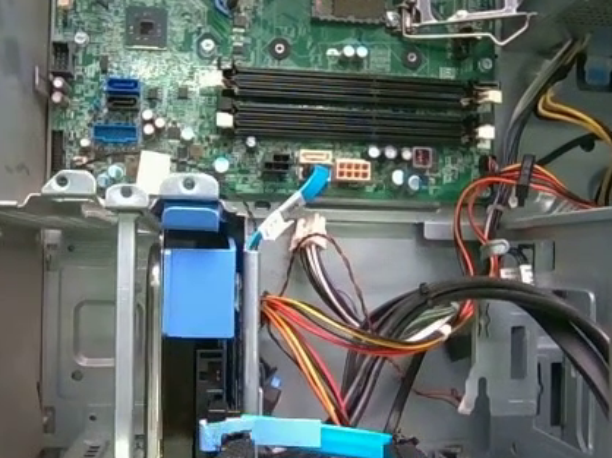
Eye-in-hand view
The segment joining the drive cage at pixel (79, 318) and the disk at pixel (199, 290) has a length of 171 mm.
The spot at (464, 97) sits 332 mm from the camera.
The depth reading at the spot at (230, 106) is 295 mm.
